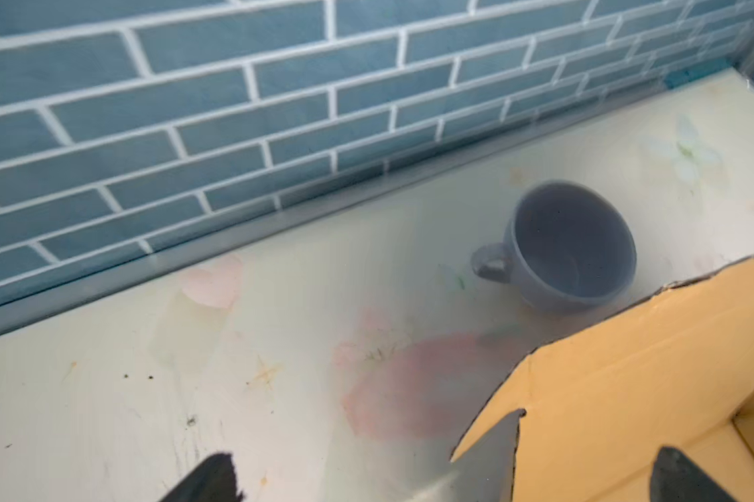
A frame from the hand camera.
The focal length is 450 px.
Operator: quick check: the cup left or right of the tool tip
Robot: right
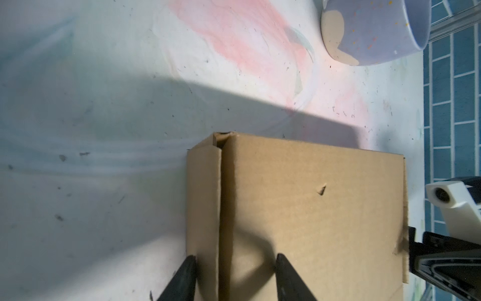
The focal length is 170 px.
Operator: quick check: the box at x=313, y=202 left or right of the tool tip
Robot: right
